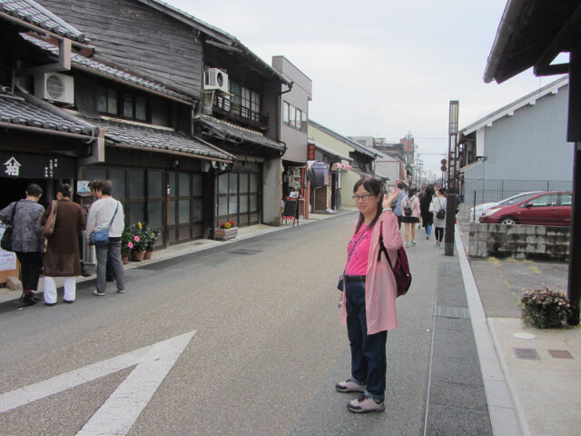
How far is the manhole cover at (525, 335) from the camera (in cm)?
536.7
